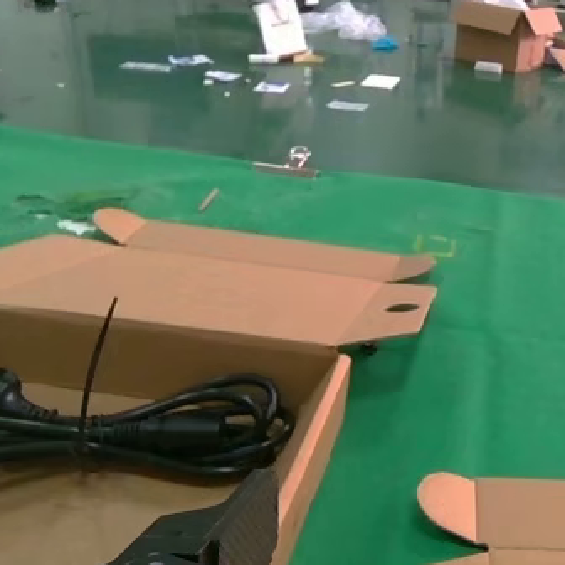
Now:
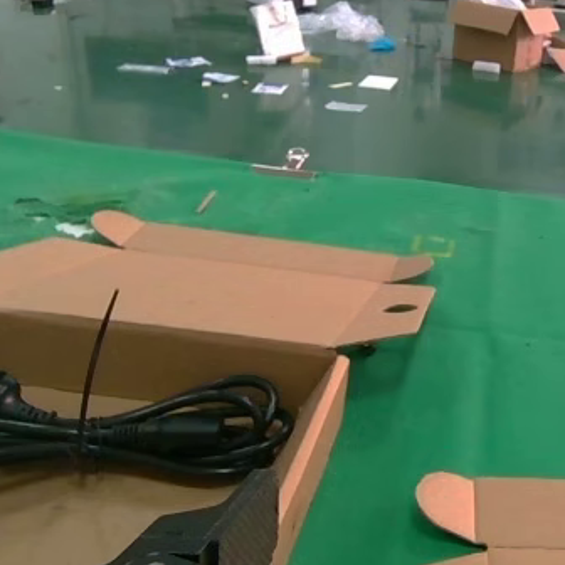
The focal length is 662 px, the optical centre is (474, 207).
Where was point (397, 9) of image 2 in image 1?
[400, 8]
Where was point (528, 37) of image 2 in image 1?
[531, 38]
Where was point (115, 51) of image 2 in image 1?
[117, 49]
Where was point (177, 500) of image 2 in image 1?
[178, 499]
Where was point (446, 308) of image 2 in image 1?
[448, 308]
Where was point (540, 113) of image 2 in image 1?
[542, 113]
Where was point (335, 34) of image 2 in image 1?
[337, 33]
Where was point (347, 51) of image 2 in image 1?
[349, 50]
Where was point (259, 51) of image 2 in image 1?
[261, 49]
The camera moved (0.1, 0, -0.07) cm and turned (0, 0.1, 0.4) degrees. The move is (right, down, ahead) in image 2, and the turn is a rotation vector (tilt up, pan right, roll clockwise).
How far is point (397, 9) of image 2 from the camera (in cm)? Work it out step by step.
In image 1: (400, 8)
Lens distortion: small
With the camera's turn undone = (400, 8) rotated by (0, -0.1, -0.4) degrees = (397, 8)
Shift in y = 8 - 9 = -1 px, too small to triangulate
Estimated depth ≈ 568.0 cm
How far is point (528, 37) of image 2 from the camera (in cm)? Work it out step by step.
In image 1: (531, 38)
Lens distortion: small
With the camera's turn undone = (531, 38) rotated by (0, -0.1, -0.4) degrees = (529, 38)
Shift in x = 529 - 528 = 1 px, too small to triangulate
Estimated depth ≈ 425.9 cm
